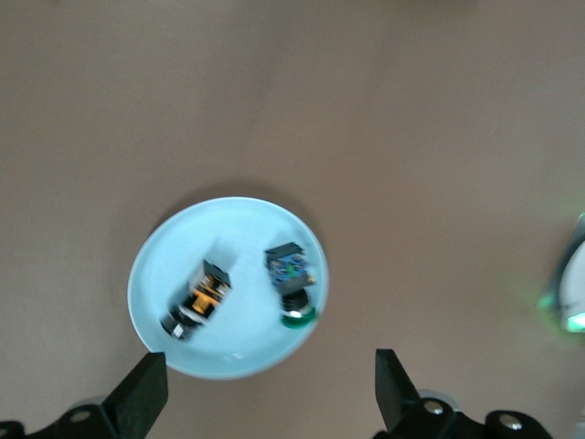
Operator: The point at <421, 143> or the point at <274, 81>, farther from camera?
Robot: Measured from the camera, the farther of the point at <421, 143> and the point at <274, 81> is the point at <421, 143>.
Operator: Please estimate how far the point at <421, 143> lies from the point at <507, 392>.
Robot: The distance of the point at <421, 143> from the point at <507, 392> is about 417 mm.
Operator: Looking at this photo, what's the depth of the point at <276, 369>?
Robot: The camera sees the point at <276, 369> at a depth of 395 mm.
